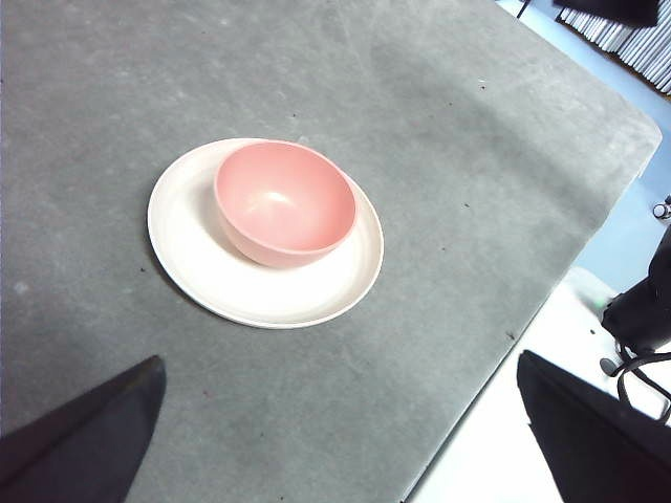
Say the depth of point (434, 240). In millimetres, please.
492 mm from the camera.
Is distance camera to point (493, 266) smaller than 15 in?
No
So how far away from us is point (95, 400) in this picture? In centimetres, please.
Point (95, 400) sits about 9.7 cm away.
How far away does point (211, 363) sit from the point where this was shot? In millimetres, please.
Looks like 347 mm.
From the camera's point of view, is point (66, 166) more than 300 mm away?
Yes
